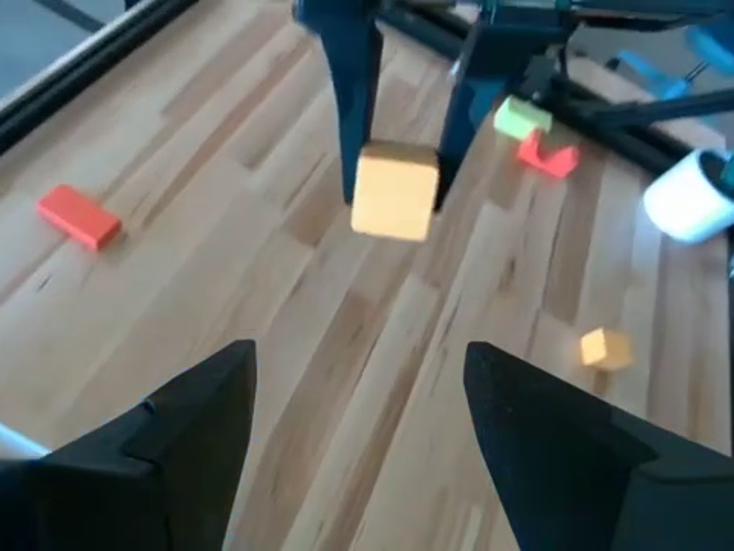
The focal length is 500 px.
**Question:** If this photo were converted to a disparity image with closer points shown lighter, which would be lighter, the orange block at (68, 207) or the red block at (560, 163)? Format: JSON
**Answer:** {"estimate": "the orange block"}

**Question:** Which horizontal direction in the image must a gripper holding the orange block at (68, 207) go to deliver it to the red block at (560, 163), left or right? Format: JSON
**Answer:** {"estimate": "right"}

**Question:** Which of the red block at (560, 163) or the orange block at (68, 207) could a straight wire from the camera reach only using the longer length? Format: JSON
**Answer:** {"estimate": "the red block"}

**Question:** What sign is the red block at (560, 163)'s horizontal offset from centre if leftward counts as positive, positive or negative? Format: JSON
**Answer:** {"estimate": "negative"}

